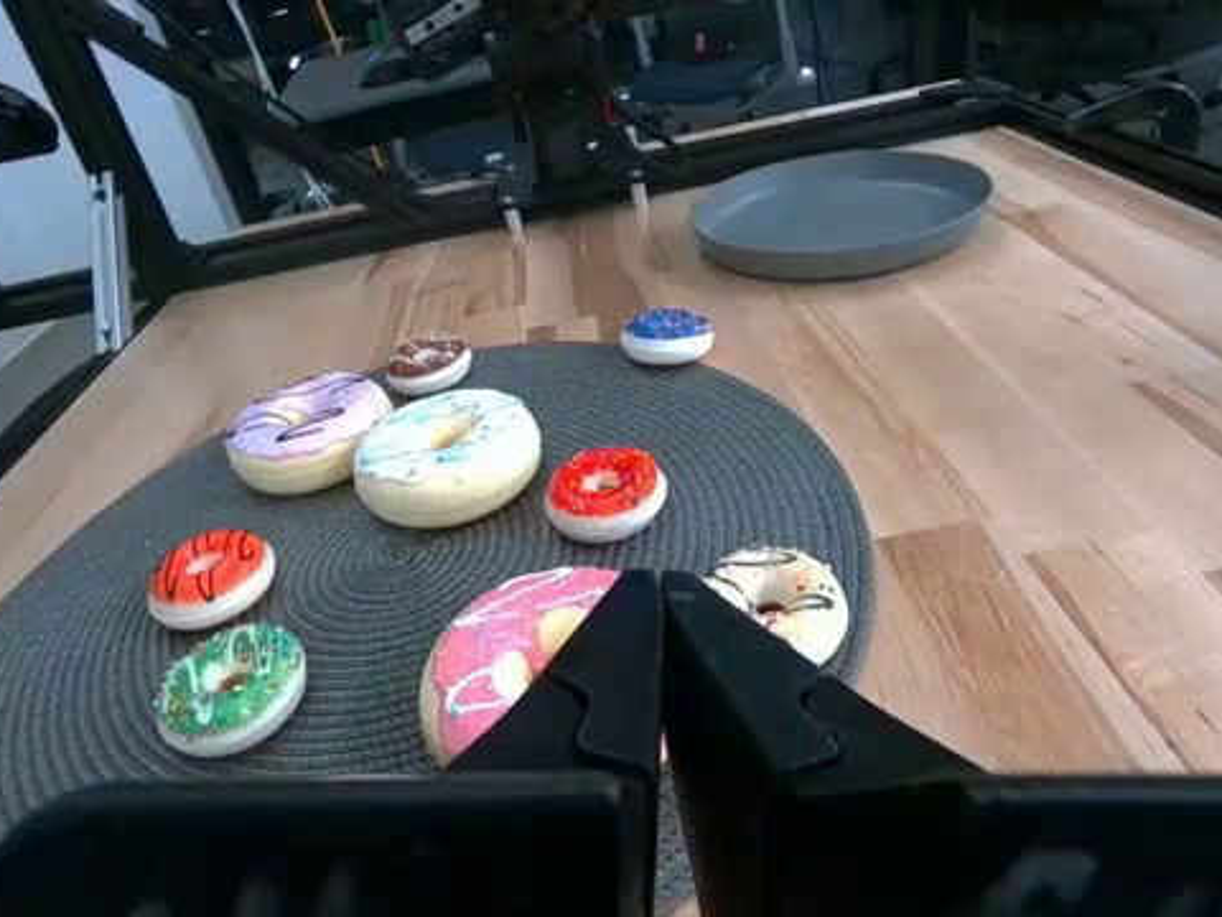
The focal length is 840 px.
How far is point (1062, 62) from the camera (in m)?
3.161
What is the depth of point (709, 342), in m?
0.435
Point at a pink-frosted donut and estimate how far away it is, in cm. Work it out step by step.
Pixel: (497, 648)
Edge pixels: (423, 729), (565, 569)
Apparent span = √((565 - 423)² + (729 - 569)²) = 214 px
True span ≈ 6.8 cm
Distance = focal length × true span / apparent span = 840 × 6.8 / 214 = 26.7 cm
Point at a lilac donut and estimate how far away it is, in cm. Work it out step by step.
Pixel: (299, 431)
Edge pixels: (232, 467), (390, 403)
Apparent span = √((390 - 232)² + (467 - 403)²) = 170 px
True span ≈ 8.0 cm
Distance = focal length × true span / apparent span = 840 × 8.0 / 170 = 39.5 cm
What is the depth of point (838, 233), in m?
0.542
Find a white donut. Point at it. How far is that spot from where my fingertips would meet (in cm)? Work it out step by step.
Where the fingertips would meet: at (672, 606), depth ≈ 10.9 cm
White donut: at (446, 462), depth ≈ 34.6 cm
Ahead = object depth - fingertip depth = 34.6 - 10.9 = 23.7 cm
Right of the fingertips ≈ -7.1 cm
Down from the fingertips ≈ -1.9 cm
Straight-line distance = √(ahead² + right² + down²) = √(23.7² + (-7.1)² + (-1.9)²) = 24.8 cm
